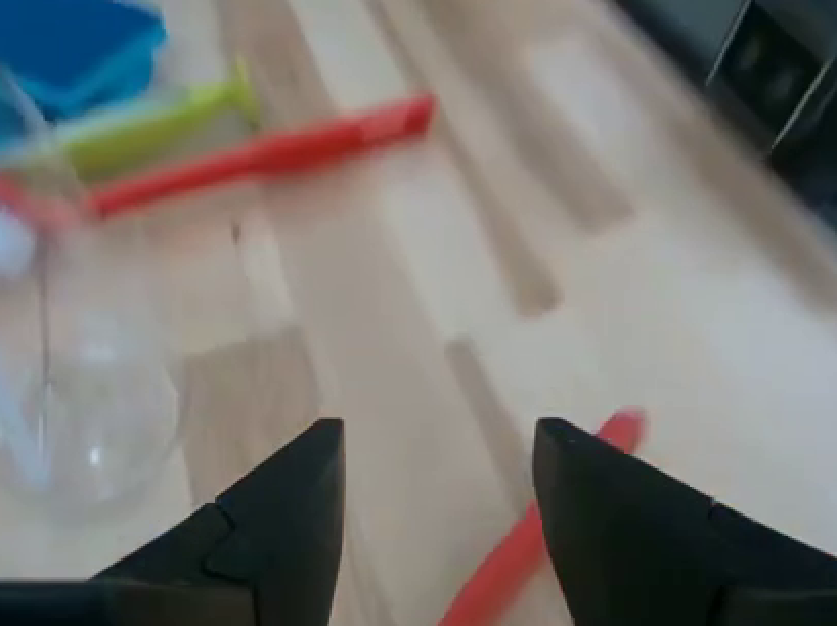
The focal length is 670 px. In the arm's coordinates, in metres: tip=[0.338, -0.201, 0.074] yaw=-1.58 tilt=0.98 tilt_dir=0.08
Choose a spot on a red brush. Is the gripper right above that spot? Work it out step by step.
Red brush: at (516, 557)
Spot straight below the gripper: (462, 591)
Offset right in the image ≈ 0.015 m
Offset up in the image ≈ 0.008 m
Image right, in the arm's axes = (cos(yaw), sin(yaw)) = (cos(-1.58), sin(-1.58)) = (-0.009, -1.000)
Image up, in the arm's axes = (-sin(yaw), cos(yaw)) = (1.000, -0.009)
Move = offset right × image right + offset up × image up = 0.015 × (-0.009, -1.000) + 0.008 × (1.000, -0.009) = (0.008, -0.015) m
Goal = tip + move = (0.338, -0.201) + (0.008, -0.015) = (0.346, -0.216) m
Length of the move = √(0.008² + (-0.015)²) = 0.017 m
Lined up (within 0.02 m)? 0.017 < 0.02, so yes
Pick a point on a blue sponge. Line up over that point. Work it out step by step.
Blue sponge: at (76, 37)
Spot straight below the gripper: (462, 591)
Offset right in the image ≈ -0.155 m
Offset up in the image ≈ 0.232 m
Image right, in the arm's axes = (cos(yaw), sin(yaw)) = (cos(-1.58), sin(-1.58)) = (-0.009, -1.000)
Image up, in the arm's axes = (-sin(yaw), cos(yaw)) = (1.000, -0.009)
Move = offset right × image right + offset up × image up = -0.155 × (-0.009, -1.000) + 0.232 × (1.000, -0.009) = (0.233, 0.153) m
Goal = tip + move = (0.338, -0.201) + (0.233, 0.153) = (0.571, -0.048) m
Length of the move = √(0.233² + 0.153²) = 0.279 m
Lined up already (within 0.02 m)? 0.279 ≥ 0.02, so no
